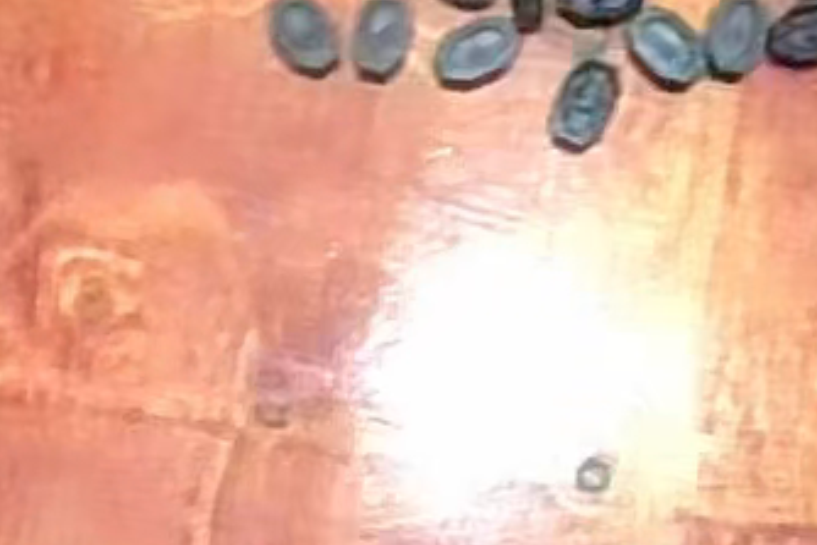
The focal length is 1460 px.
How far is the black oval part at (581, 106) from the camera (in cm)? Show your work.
Endpoints: (602, 57), (569, 154)
Actual size: about 2.5 cm
Apparent size = sqrt((602 - 569)^2 + (154 - 57)^2) = 102 px
Depth = focal length * actual size / apparent size = 1460 * 2.5 / 102 = 35.8 cm
